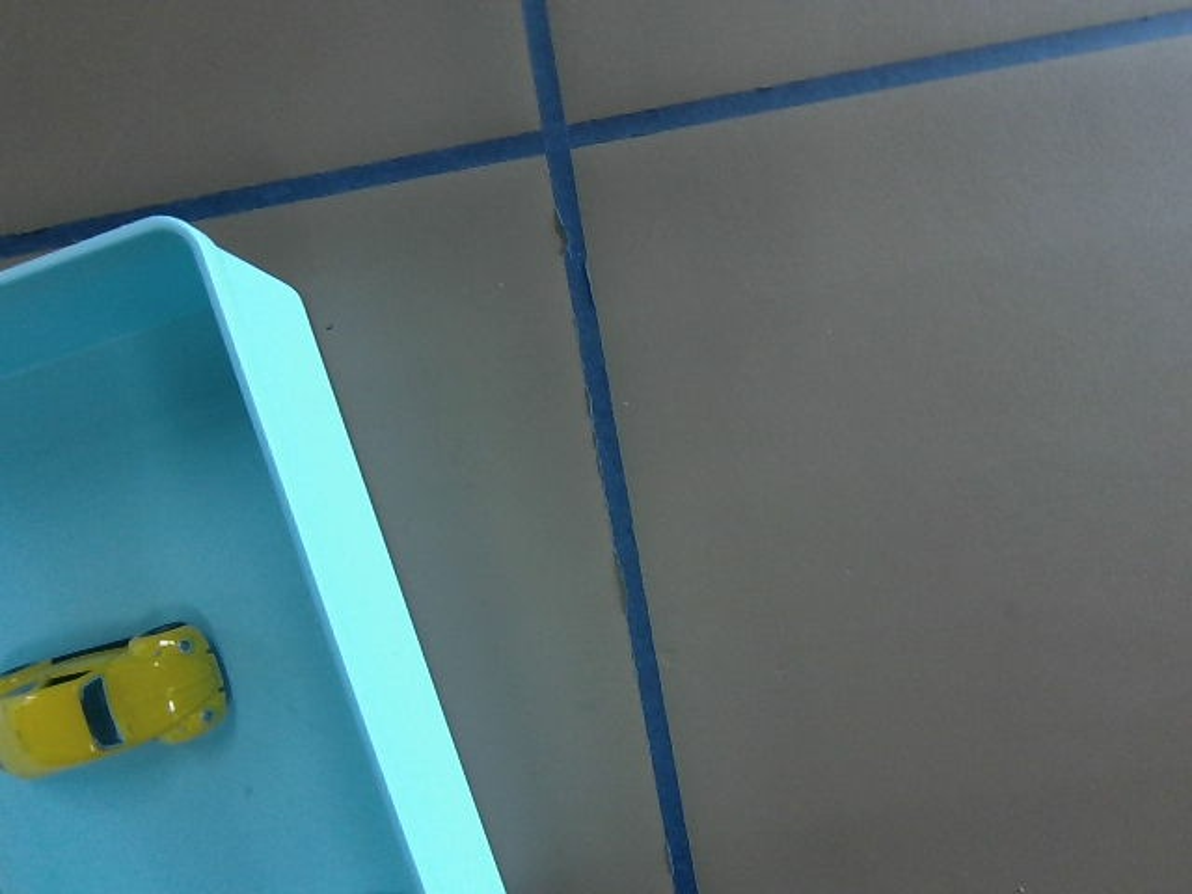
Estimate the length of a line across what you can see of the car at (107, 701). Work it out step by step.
True size ≈ 4.3 cm
Edge pixels: (95, 651), (119, 749)
Size in pixels = √((119 − 95)² + (749 − 651)²) = 101 px
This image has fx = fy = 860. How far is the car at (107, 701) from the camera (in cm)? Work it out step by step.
Distance from the camera = focal length × true size ÷ size in pixels = 860 × 4.3 ÷ 101 = 36.6 cm
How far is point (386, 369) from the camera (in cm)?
37.0
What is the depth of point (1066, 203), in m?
0.355
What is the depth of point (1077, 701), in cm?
37.5
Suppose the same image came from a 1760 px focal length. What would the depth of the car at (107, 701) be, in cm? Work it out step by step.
Distance from the camera = focal length × true size ÷ size in pixels = 1760 × 4.3 ÷ 101 = 74.9 cm
